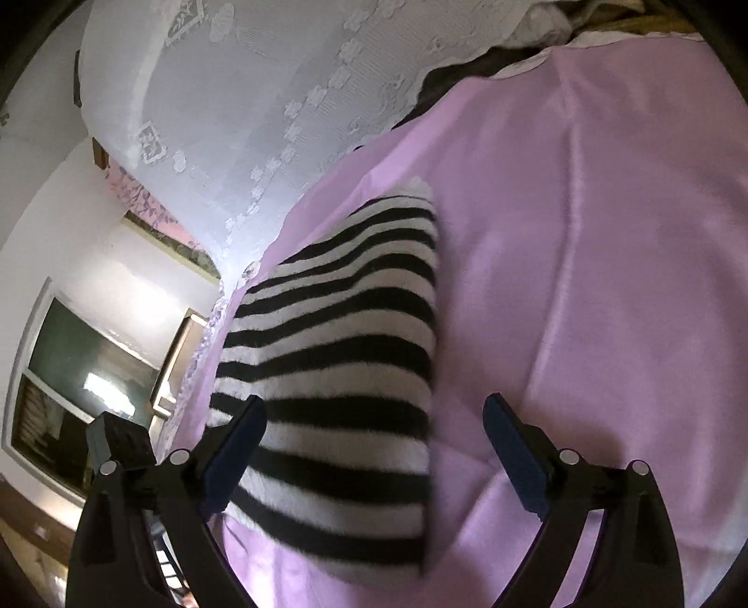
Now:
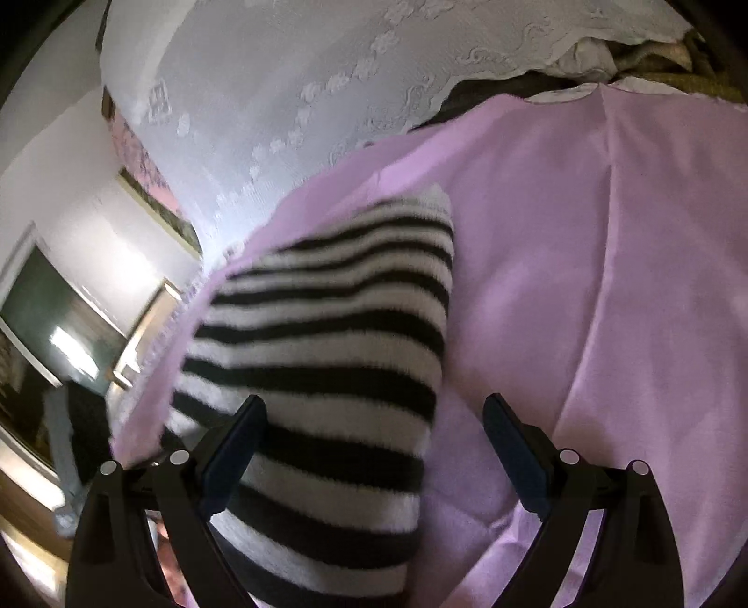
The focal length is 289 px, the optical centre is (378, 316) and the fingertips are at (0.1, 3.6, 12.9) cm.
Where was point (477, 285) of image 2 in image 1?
[459, 260]
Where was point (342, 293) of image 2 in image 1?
[344, 285]
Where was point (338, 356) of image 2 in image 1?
[344, 336]
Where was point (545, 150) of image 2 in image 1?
[510, 123]
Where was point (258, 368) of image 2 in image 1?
[281, 359]
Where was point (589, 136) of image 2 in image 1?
[548, 101]
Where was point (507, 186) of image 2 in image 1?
[479, 165]
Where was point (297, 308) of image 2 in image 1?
[309, 304]
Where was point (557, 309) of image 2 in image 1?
[531, 267]
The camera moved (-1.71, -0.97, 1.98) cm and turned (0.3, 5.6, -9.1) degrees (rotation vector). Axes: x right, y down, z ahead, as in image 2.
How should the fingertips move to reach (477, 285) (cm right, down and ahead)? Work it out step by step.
Match in image 1: (459, 260)
Lens distortion: small
Without the rotation = (459, 260) rotated by (-0.3, -5.6, 9.1) degrees = (437, 274)
Parallax in x = 437 - 477 = -40 px
Pixels from centre = 437 - 378 = 59 px
Depth = (focal length * move right - pixels from centre * move ahead) / parallax = (289 * (-1.71) - 59 * 1.98) / (-40) = (-494.19 - 116.82) / (-40) = -611.01 / (-40) = 15.3 cm
Right of the camera ≈ 5.5 cm
Down from the camera ≈ -1.7 cm
Offset = (right, down, depth) - fingertips = (5.5, -1.7, 15.3) - (0.1, 3.6, 12.9) = (5.4, -5.3, 2.4) cm
Between the fingers? no
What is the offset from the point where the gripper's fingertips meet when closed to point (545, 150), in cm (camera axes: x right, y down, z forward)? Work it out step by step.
Match in image 1: (510, 123)
Lens distortion: large, but it mostly cancels out here
Without the rotation = (510, 123) rotated by (-0.3, -5.6, 9.1) degrees = (504, 153)
Parallax in x = 504 - 545 = -41 px
Pixels from centre = 504 - 378 = 126 px
Depth = (focal length * move right - pixels from centre * move ahead) / parallax = (289 * (-1.71) - 126 * 1.98) / (-41) = (-494.19 - 249.48) / (-41) = -743.67 / (-41) = 18.1 cm
Right of the camera ≈ 14.0 cm
Down from the camera ≈ -13.8 cm
Offset = (right, down, depth) - fingertips = (14.0, -13.8, 18.1) - (0.1, 3.6, 12.9) = (13.9, -17.4, 5.2) cm
Between the fingers? no
